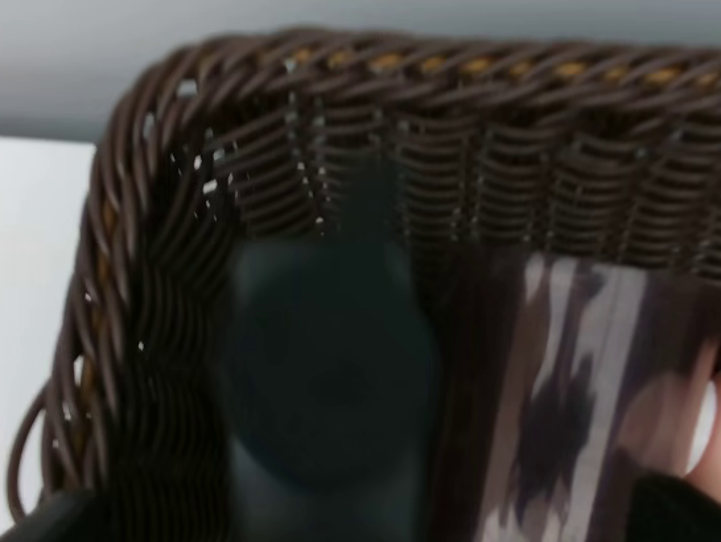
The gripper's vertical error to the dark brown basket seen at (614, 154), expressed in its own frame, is 2.9 cm up.
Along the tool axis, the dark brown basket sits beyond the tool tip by 11.9 cm.
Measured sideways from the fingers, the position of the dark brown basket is 7.1 cm to the right.
